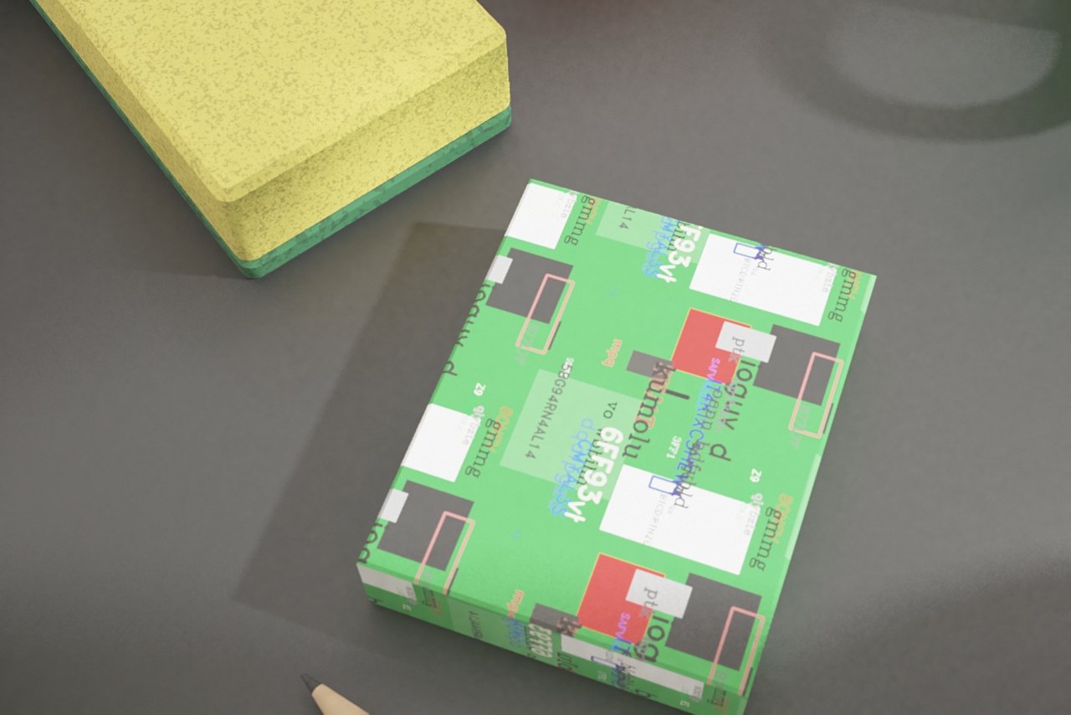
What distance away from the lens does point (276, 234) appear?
32.6cm

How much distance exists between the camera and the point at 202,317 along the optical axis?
0.331 metres

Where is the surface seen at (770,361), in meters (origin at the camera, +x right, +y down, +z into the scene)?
(0.046, 0.001, 0.297)

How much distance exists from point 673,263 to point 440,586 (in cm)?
8.3

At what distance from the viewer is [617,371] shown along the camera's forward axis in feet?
0.974

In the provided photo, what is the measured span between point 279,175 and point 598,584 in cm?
10.8

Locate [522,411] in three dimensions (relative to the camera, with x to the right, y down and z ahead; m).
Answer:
(-0.003, 0.010, 0.293)

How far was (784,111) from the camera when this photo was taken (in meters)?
0.354

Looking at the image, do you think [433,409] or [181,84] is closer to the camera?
[433,409]

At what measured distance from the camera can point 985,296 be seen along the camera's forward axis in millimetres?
328

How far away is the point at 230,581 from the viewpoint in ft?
0.984

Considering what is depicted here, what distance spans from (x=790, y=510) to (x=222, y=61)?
0.153 meters

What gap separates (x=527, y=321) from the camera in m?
0.303

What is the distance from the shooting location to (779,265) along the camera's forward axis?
0.308 m

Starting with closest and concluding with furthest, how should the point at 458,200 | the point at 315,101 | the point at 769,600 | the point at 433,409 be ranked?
the point at 769,600
the point at 433,409
the point at 315,101
the point at 458,200

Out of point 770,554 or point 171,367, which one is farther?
point 171,367

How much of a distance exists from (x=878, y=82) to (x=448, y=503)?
153mm
